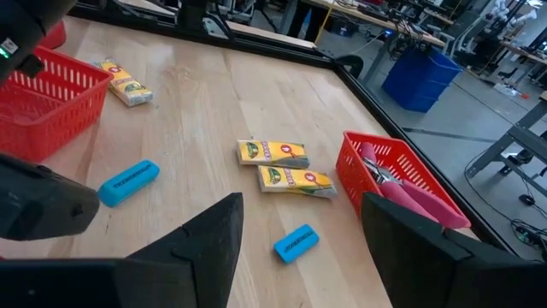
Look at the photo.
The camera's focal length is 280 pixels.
Depth aside, aligning with the yellow crayon box at <133, 93> needs a move of 194 mm left and 5 mm up.
The side offset from the fingertips to the light-blue eraser block at <132, 180> works out to 149 mm left.
From the end effector fingertips to the yellow pack at <282, 180> it is 214 mm.
